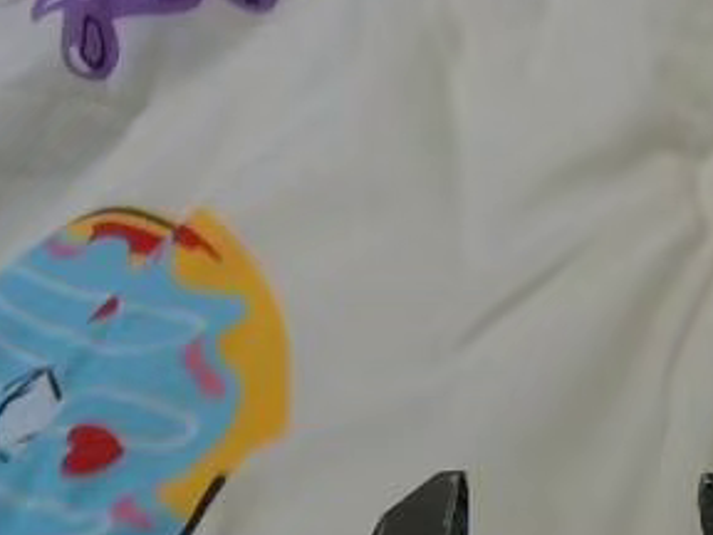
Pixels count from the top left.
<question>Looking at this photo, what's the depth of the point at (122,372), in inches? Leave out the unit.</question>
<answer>9.3</answer>
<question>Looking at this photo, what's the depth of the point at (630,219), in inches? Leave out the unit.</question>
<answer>8.6</answer>
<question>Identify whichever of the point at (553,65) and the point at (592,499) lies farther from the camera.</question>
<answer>point at (553,65)</answer>
